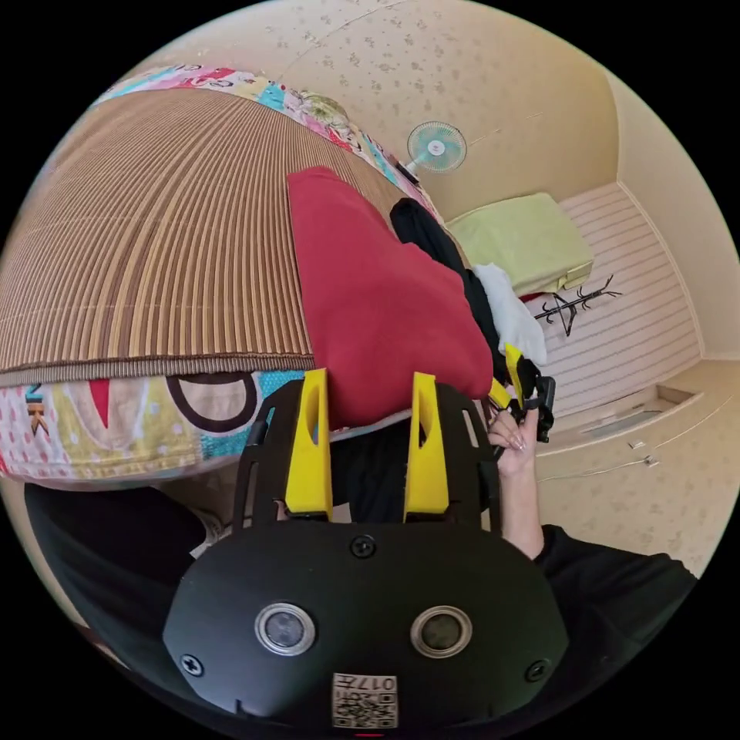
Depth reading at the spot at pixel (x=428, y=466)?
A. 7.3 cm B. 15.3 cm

A.

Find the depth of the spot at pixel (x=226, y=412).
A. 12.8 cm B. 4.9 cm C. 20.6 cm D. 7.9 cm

A.

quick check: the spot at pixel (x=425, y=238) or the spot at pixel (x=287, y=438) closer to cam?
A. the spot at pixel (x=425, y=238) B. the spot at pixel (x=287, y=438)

B.

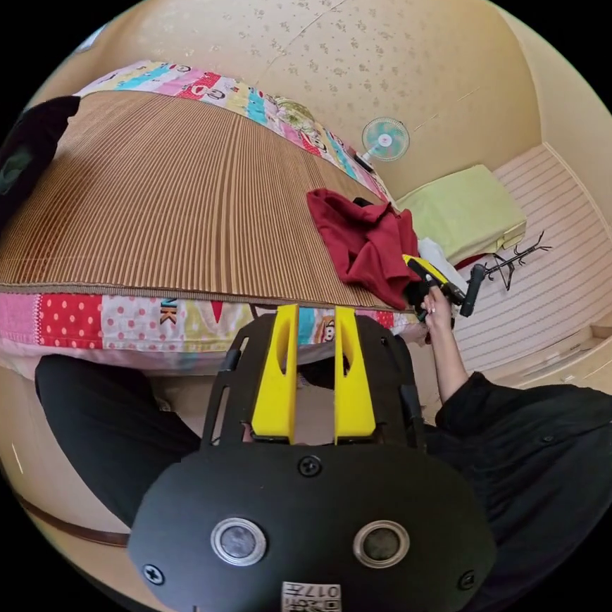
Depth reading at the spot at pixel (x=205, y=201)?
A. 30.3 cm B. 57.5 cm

A.

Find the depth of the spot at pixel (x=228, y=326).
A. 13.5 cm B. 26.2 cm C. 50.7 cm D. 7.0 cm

B.

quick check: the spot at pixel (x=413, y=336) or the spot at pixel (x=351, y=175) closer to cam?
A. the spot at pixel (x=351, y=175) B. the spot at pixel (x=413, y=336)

B.

